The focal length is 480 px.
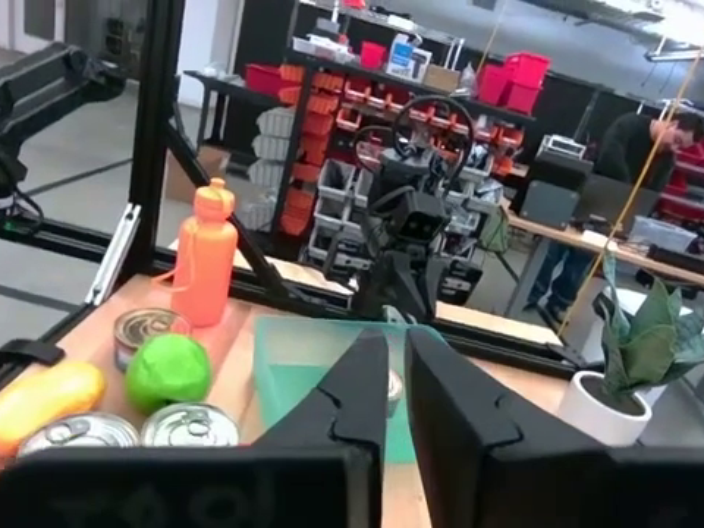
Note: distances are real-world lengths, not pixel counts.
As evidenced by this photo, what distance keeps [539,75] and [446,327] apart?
64.56 inches

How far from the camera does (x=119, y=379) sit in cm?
50.0

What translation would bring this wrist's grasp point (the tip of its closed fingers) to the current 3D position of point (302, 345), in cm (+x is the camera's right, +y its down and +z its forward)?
(-7.2, 8.4, 49.0)

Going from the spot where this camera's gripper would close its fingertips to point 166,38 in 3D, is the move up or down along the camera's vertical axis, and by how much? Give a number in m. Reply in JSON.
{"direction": "up", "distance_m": 0.301}

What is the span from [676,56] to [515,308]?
3.424 metres

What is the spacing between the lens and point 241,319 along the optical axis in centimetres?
67.6

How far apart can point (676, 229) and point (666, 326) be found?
207.6cm

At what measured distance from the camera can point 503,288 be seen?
323.9cm

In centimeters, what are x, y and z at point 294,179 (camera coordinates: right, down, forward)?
(-32.4, -47.0, 264.5)

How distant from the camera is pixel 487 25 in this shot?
4.414 meters

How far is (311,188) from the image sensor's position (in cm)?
262.7

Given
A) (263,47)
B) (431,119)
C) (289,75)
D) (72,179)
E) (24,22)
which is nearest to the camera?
(431,119)

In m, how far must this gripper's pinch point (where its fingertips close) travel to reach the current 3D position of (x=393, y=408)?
0.442

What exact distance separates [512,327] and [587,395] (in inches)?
11.73

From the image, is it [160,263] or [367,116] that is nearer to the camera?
[160,263]

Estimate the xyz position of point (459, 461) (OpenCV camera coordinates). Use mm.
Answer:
(15, 28, 67)

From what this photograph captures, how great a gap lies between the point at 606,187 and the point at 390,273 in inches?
81.25

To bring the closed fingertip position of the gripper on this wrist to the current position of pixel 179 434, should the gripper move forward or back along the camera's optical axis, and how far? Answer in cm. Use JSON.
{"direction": "forward", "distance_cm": 30.5}

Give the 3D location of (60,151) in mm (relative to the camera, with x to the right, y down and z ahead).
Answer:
(-2105, -811, 3380)

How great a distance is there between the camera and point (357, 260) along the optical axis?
0.532 meters

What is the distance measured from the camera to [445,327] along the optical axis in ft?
2.563

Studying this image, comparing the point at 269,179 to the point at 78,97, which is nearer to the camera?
the point at 78,97

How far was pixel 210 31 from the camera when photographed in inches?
161.04

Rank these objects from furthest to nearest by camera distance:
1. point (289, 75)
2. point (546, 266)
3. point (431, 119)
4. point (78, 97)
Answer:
point (546, 266), point (289, 75), point (431, 119), point (78, 97)

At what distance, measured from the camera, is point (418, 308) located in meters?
0.477

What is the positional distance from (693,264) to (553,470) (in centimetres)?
256.4

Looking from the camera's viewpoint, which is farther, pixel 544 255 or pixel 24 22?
pixel 24 22
